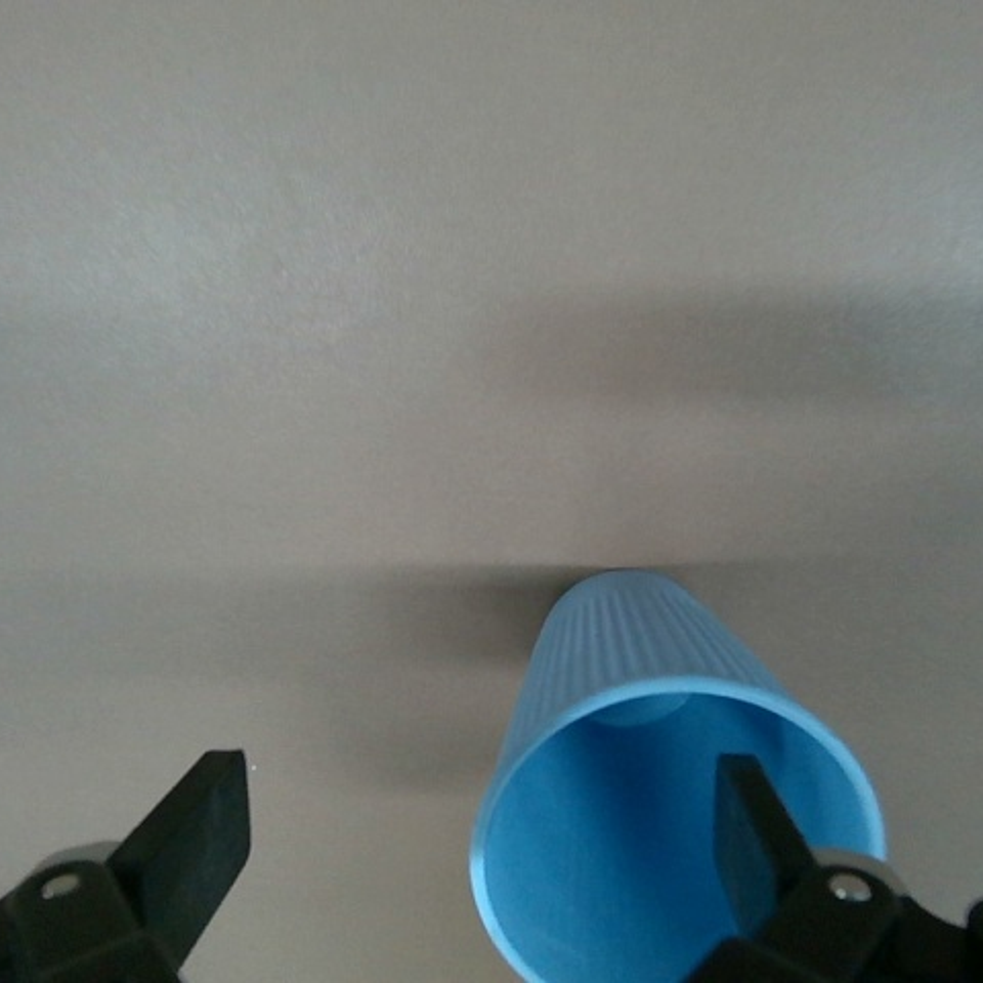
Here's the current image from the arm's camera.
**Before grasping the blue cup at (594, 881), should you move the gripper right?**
Yes

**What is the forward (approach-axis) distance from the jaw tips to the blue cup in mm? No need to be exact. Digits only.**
33

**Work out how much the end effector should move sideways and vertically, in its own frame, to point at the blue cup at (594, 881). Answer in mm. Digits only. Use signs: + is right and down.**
(27, 37)

